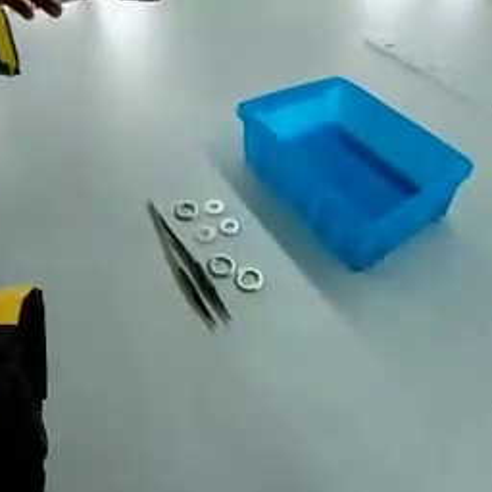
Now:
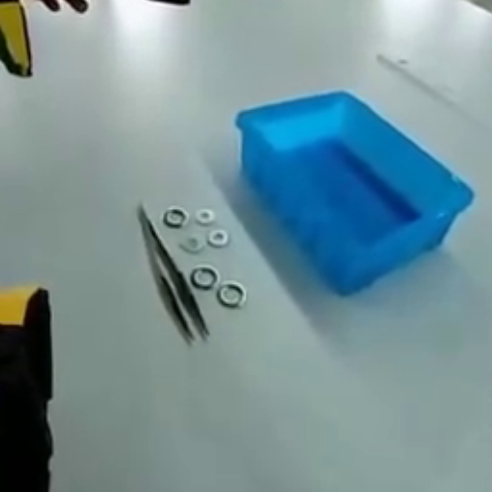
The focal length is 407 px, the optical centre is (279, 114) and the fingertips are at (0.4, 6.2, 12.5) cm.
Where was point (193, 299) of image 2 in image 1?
[212, 287]
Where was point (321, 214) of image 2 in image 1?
[329, 196]
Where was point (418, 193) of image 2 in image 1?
[418, 169]
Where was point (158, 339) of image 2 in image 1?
[177, 328]
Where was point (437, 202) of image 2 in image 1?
[438, 176]
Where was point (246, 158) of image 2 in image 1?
[250, 148]
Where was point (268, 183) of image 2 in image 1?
[273, 170]
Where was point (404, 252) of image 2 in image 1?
[410, 226]
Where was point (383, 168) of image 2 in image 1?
[383, 147]
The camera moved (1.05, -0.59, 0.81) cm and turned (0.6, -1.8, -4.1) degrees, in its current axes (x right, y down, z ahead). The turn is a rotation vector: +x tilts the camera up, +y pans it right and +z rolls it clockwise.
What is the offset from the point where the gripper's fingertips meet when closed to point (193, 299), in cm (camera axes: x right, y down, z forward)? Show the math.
Same point in image 1: (212, 287)
Lens distortion: too large to triangulate
Depth by eye ≈ 23.8 cm
Right of the camera ≈ -5.5 cm
Down from the camera ≈ 11.9 cm
From the fingertips = (right, down, depth) − fingertips = (-5.5, 11.9, 23.8) − (0.4, 6.2, 12.5) = (-5.9, 5.7, 11.3) cm
Would closing now pinch that exact spot? no
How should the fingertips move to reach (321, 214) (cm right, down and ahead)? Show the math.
Same point in image 1: (329, 196)
Lens distortion: small
Corrected for the turn = (329, 196) rotated by (-0.6, 1.8, 4.1) degrees = (336, 205)
Parallax in x = 336 − 321 = 15 px
Pixels from centre = 336 − 279 = 57 px
Depth = (focal length × move right − pixels from centre × move ahead) / parallax = (407 × 1.05 − 57 × 0.81) / 15 = (427.35 − 46.17) / 15 = 381.18 / 15 = 25.4 cm
Right of the camera ≈ 2.7 cm
Down from the camera ≈ 6.4 cm
From the fingertips = (right, down, depth) − fingertips = (2.7, 6.4, 25.4) − (0.4, 6.2, 12.5) = (2.3, 0.2, 12.9) cm
Would closing now pinch that exact spot? no
